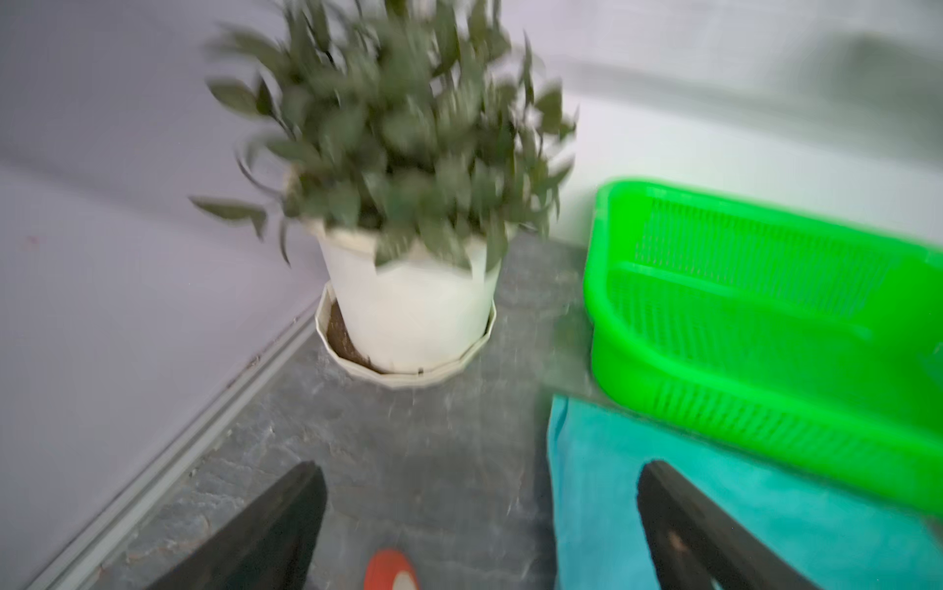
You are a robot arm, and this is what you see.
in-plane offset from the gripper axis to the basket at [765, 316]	33.2 centimetres to the right, then 10.6 centimetres down
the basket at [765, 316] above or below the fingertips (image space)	above
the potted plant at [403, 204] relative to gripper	2.9 centimetres to the left, then 5.5 centimetres up, then 7.7 centimetres forward
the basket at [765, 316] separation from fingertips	43.4 centimetres
